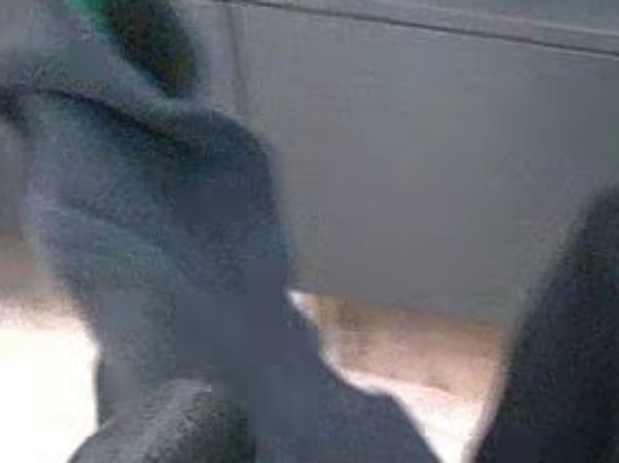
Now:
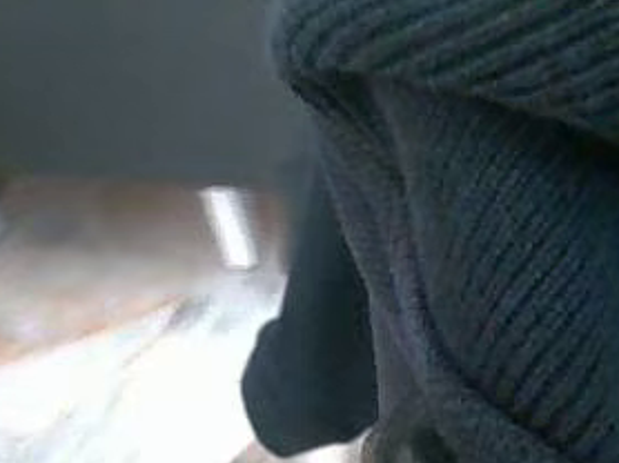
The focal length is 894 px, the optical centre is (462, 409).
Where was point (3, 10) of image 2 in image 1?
out of view
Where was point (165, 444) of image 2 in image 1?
out of view
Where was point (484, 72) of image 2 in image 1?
moved
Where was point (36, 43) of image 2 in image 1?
out of view
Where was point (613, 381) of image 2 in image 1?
on the gripper
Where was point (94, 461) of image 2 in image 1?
out of view
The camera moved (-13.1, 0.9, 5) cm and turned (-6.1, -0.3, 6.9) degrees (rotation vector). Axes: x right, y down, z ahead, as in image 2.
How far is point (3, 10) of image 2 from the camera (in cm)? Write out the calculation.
Same point in image 1: out of view, so can't triangulate
Depth ≈ 83.9 cm
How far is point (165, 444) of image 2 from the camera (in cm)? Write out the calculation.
Same point in image 1: out of view, so can't triangulate
Depth ≈ 104.2 cm
